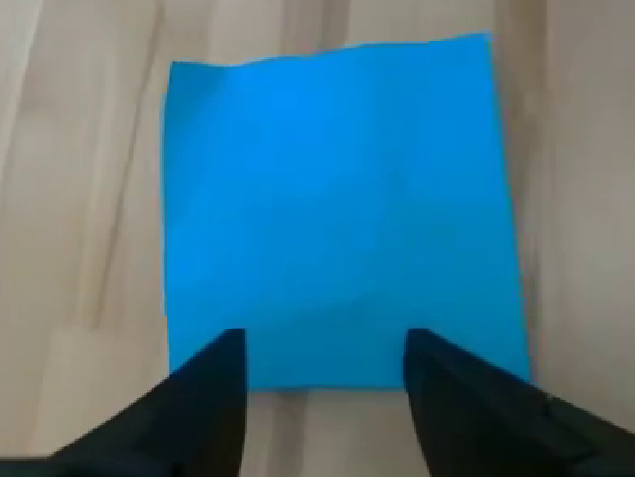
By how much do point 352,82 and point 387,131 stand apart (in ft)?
0.05

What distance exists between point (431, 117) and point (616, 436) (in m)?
0.07

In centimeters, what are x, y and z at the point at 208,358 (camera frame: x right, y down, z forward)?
(-1.8, 2.0, 8.6)

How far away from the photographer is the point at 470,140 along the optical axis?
0.376 feet

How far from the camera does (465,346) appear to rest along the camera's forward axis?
0.11 m

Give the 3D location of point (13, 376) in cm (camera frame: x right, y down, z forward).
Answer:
(-8.0, 3.6, 13.1)

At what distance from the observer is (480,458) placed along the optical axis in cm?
7.6

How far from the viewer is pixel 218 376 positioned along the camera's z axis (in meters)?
0.08

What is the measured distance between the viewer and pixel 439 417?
0.09 m

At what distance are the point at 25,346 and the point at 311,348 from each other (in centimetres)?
7.8

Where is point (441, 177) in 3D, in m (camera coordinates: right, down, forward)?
(0.026, -0.013, 0.114)

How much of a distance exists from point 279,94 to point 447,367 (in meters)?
0.07

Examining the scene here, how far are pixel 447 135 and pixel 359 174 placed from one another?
0.066 ft

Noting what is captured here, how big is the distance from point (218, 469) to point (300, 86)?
8.6 cm

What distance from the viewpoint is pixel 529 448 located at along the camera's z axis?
64 millimetres

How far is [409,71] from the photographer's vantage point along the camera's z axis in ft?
0.40

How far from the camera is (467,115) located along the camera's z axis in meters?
0.12

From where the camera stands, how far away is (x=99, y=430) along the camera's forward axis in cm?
6.2
